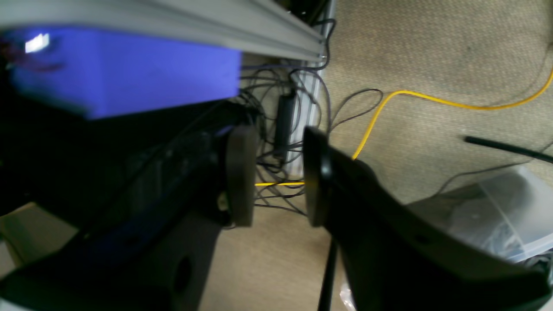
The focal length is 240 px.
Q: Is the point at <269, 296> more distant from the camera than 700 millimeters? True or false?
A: True.
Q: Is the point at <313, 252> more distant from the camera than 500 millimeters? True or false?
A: True.
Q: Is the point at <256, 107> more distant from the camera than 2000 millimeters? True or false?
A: False.
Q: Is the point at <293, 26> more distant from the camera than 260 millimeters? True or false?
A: True.
